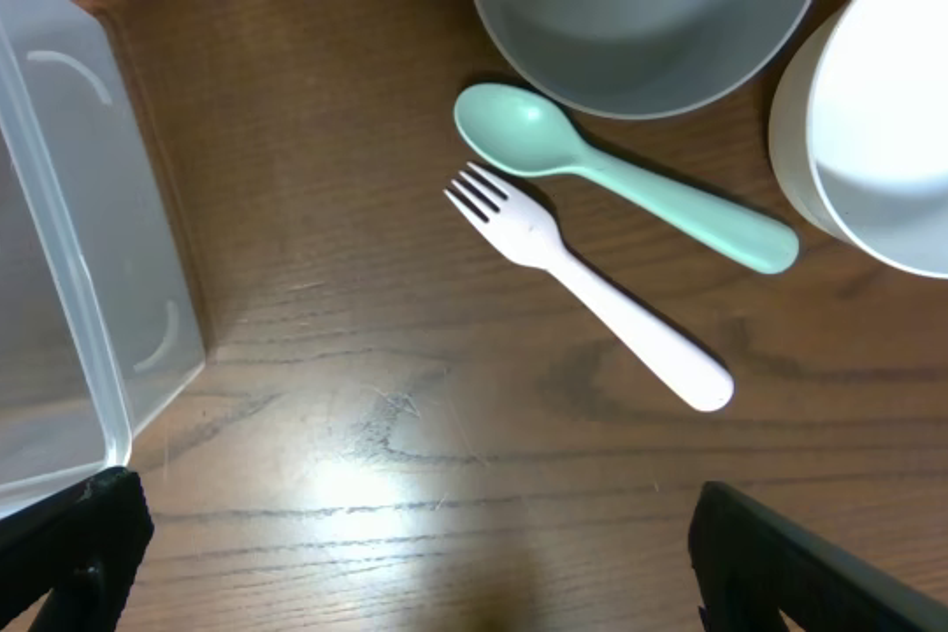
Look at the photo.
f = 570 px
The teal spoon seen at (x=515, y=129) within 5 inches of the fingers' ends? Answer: No.
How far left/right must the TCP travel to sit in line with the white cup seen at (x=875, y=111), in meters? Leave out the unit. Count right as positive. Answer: +0.193
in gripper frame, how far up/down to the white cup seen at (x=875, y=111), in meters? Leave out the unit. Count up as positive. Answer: +0.050
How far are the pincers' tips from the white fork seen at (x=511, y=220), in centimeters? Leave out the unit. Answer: 17.3
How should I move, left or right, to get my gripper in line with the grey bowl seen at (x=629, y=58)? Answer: right
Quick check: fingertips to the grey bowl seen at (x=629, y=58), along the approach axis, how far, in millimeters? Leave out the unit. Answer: 186
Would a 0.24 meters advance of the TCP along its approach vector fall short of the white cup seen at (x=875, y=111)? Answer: No.
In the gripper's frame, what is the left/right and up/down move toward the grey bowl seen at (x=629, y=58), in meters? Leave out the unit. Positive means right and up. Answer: (+0.089, +0.070)
